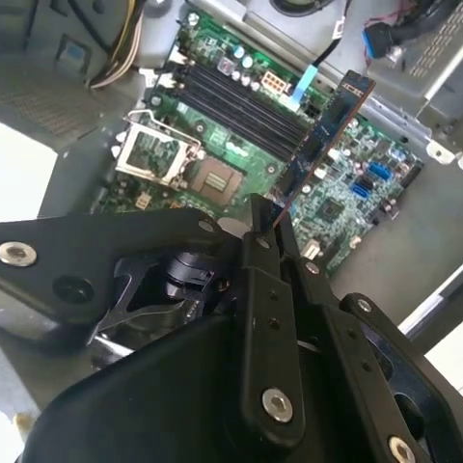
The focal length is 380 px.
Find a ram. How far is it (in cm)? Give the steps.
Pixel: (322, 136)
Opposite edges: (276, 197), (363, 76)
Apparent size = √((363 - 276)² + (197 - 76)²) = 149 px
Physical size ≈ 5.4 cm
Distance = focal length × physical size / apparent size = 380 × 5.4 / 149 = 13.8 cm
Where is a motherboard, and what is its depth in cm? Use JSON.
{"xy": [344, 197], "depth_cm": 37.0}
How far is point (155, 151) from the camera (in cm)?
35.2
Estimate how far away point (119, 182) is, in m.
0.366
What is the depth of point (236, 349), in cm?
7.4
